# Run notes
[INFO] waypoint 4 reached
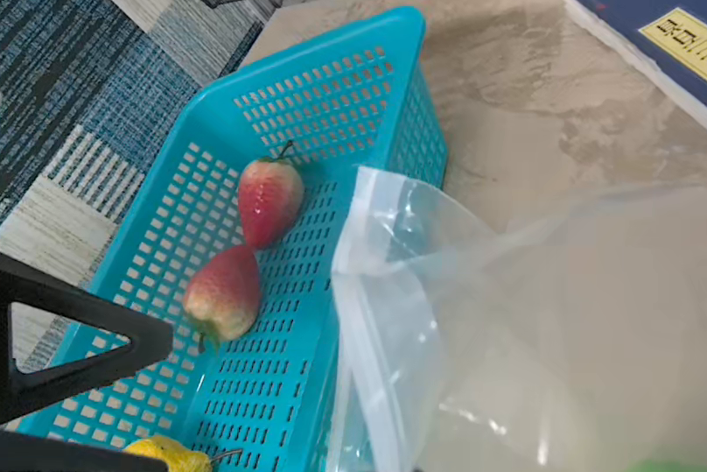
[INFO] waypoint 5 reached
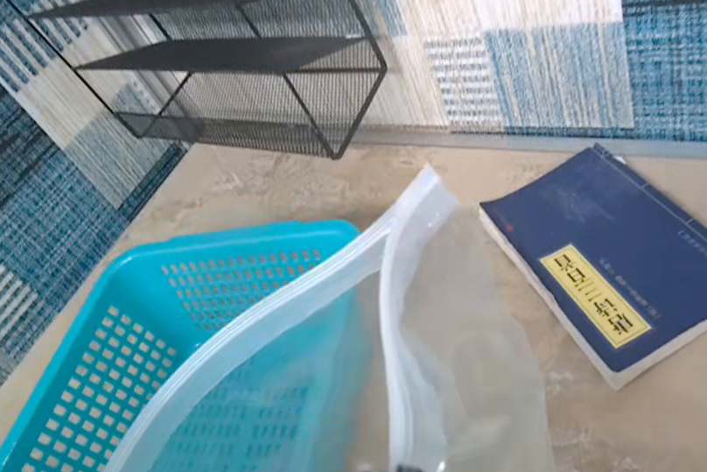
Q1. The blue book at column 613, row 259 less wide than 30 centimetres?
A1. yep

